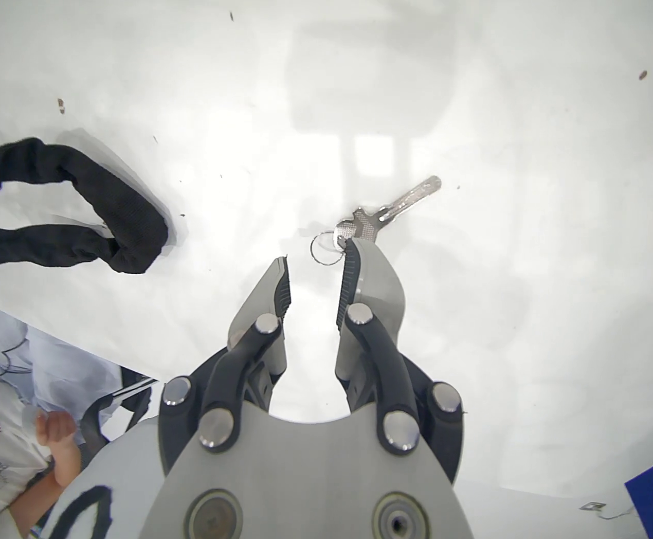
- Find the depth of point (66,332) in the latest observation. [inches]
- 11.3 inches
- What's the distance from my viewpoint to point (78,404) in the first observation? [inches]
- 21.7 inches
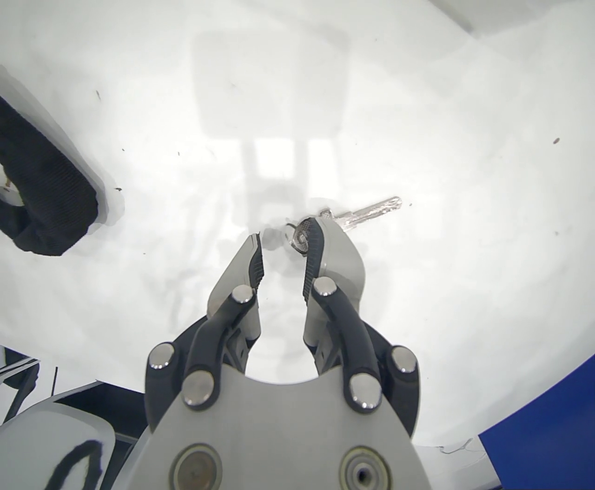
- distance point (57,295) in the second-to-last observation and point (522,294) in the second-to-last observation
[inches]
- 16.8 inches
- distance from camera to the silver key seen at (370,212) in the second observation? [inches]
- 5.0 inches
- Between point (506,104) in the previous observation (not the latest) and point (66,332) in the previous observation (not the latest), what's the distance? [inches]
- 19.0 inches
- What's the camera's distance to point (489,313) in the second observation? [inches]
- 6.4 inches
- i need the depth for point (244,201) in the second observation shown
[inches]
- 5.0 inches
